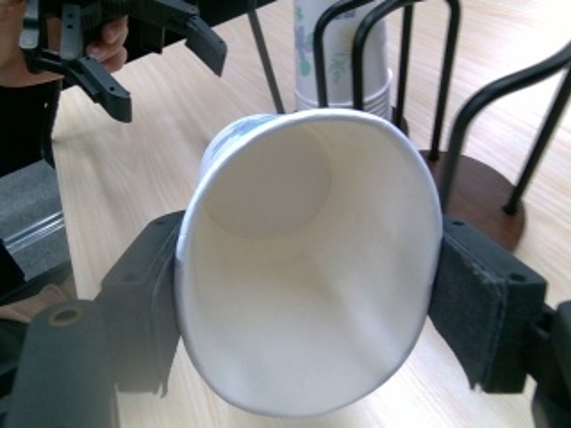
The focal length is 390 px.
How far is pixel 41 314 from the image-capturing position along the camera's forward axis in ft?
0.21

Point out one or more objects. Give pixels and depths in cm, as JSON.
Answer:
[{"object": "single paper cup", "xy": [304, 268], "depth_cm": 13.4}]

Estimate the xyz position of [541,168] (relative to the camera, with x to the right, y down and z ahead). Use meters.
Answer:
(0.177, -0.032, 0.274)

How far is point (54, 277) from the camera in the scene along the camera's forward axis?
46.8 cm

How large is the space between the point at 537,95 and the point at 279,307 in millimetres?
323

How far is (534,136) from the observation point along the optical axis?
0.30 metres

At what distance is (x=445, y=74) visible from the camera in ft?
0.78

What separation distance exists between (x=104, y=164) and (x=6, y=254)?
0.741 ft

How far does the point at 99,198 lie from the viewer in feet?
1.09

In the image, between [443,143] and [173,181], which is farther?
[173,181]

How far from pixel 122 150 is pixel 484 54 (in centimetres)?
36.5

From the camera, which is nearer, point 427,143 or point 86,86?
point 86,86

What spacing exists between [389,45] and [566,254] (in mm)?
287

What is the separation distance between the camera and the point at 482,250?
82 millimetres

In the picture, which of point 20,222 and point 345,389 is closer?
point 345,389

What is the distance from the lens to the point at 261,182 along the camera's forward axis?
14.0 cm

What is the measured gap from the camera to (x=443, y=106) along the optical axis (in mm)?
250

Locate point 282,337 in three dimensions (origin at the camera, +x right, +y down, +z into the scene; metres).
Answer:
(-0.001, 0.033, 0.103)
